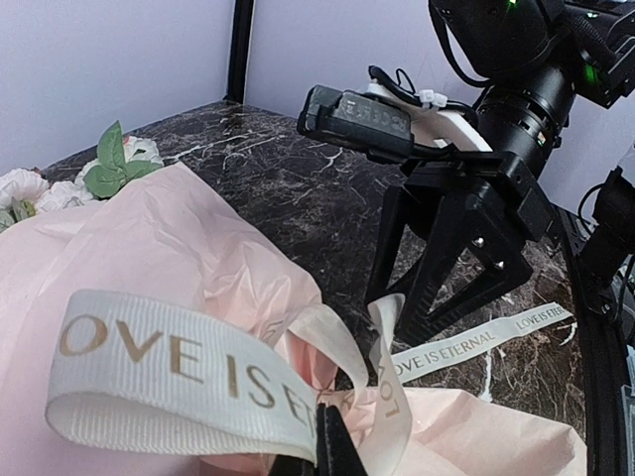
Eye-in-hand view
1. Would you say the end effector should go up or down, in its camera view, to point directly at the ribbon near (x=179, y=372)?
up
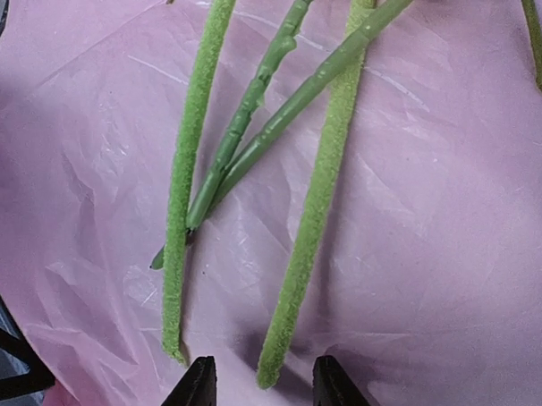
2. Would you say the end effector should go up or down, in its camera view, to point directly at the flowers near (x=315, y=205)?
up
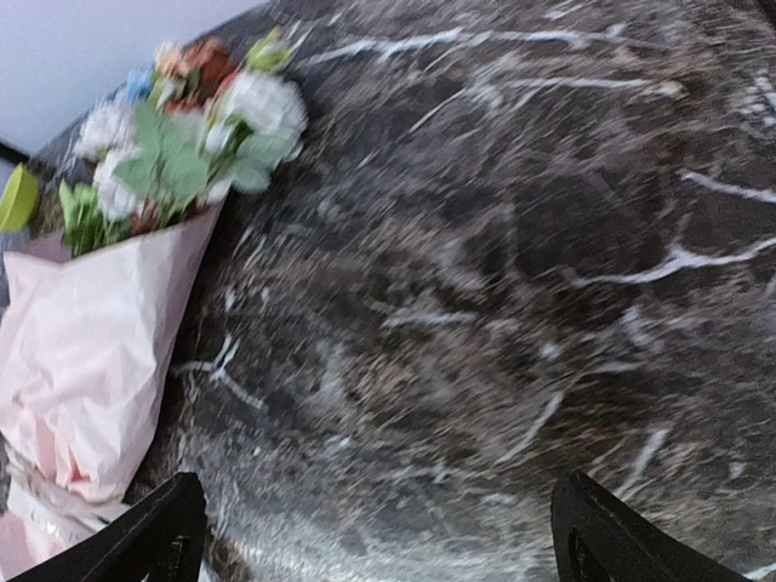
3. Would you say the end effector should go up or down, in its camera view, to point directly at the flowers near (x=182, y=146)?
up
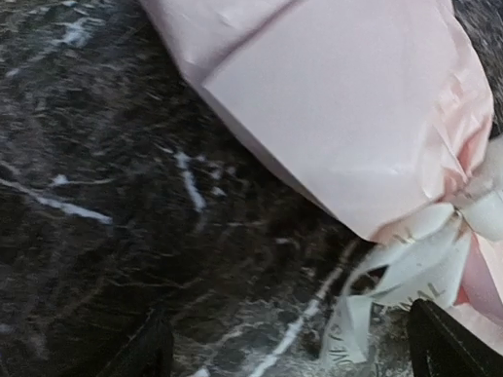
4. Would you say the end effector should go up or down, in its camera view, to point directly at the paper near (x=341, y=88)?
up
